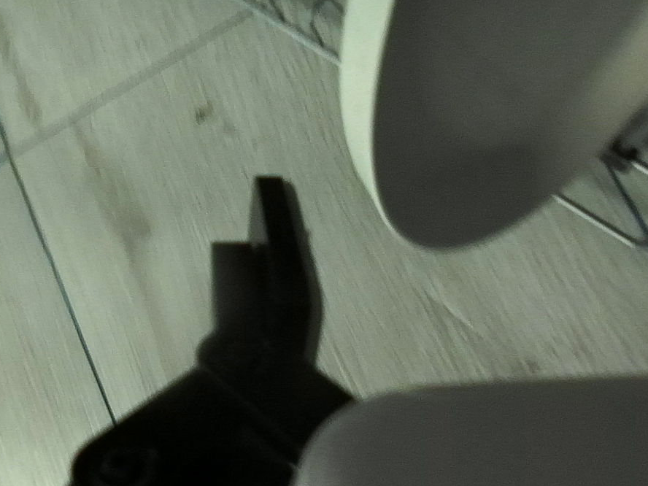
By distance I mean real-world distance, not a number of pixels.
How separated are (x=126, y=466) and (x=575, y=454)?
50 millimetres

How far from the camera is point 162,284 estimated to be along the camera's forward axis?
1.513 ft

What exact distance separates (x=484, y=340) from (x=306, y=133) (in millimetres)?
144

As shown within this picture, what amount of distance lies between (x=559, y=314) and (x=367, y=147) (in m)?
0.20

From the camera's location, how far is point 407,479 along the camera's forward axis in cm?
7.7

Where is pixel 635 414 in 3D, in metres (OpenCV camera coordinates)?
(0.031, 0.017, 0.087)

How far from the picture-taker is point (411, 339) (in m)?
0.43

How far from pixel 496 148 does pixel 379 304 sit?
11.8 centimetres

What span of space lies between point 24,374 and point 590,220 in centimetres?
34.0

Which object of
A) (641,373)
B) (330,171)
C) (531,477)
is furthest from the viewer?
(330,171)

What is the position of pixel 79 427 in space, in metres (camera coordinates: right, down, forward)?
(-0.151, 0.115, 0.474)

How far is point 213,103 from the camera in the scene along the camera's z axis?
45.3cm

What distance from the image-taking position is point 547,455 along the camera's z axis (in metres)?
0.08

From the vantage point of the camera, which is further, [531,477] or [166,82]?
[166,82]

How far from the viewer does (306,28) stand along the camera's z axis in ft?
1.44

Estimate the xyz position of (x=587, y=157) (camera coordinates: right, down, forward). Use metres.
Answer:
(0.118, -0.040, 0.384)

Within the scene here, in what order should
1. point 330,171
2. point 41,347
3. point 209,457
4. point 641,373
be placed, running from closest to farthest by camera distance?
point 209,457, point 641,373, point 330,171, point 41,347

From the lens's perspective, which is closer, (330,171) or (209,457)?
(209,457)

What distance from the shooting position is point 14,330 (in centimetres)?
48.4

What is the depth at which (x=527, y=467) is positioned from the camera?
80mm

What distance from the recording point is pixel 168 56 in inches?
18.07

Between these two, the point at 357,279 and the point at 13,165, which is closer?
the point at 357,279

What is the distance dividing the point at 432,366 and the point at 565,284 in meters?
0.08
